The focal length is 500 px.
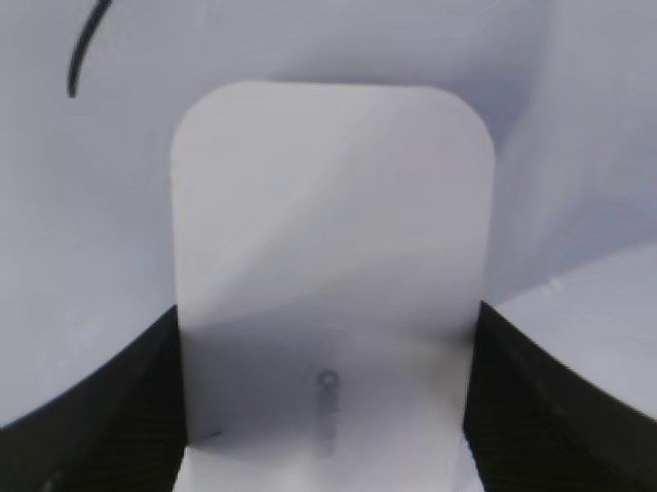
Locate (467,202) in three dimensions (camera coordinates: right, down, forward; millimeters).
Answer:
(27, -5, 100)

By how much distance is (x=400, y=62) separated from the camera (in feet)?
0.399

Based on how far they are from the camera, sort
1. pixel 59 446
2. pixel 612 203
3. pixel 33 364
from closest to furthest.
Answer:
pixel 59 446
pixel 612 203
pixel 33 364

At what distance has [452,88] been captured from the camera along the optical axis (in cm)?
12.3

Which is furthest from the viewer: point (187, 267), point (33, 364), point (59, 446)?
point (33, 364)

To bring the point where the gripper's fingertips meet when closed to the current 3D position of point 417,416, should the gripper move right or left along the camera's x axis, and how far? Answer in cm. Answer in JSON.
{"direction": "right", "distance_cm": 2.0}

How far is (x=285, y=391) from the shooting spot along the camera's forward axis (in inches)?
4.24

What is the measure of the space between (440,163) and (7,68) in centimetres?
10.8

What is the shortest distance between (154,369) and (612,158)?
4.49 inches

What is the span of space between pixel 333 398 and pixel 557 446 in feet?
0.159

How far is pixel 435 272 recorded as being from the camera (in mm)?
103

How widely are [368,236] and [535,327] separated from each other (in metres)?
0.069

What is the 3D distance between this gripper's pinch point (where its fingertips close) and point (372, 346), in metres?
0.018

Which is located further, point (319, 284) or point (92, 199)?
point (92, 199)

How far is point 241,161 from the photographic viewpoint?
3.82 inches

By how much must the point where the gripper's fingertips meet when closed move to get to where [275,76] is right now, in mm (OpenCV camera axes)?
(-12, -63, 3)

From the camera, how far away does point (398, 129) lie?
9.7 cm

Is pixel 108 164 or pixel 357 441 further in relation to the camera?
pixel 108 164

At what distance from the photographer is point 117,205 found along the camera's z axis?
0.137 m

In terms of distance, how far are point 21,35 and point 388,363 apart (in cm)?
11.6

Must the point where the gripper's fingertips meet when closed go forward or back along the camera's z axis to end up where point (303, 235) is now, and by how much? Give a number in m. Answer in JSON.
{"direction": "back", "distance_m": 0.021}

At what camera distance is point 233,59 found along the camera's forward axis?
12.3 cm

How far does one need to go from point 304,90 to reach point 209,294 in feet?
0.147

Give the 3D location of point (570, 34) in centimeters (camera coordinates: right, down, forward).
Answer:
(5.4, -4.4, 11.6)

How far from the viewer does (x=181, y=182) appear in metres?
0.097

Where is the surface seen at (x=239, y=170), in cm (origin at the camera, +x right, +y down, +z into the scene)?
(-1.8, -1.1, 9.7)
